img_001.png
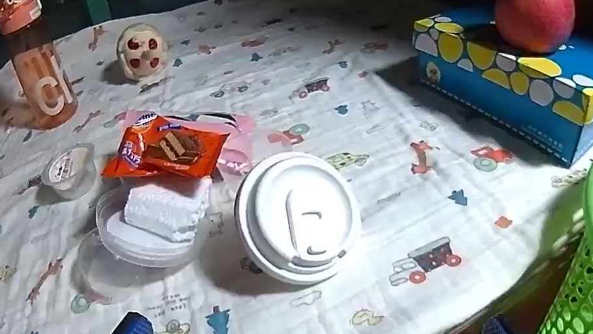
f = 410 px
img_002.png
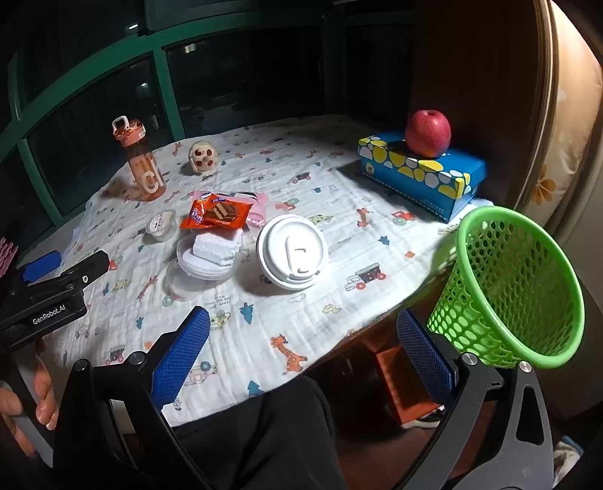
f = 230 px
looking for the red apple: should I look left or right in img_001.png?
right
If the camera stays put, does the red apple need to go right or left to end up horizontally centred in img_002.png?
left
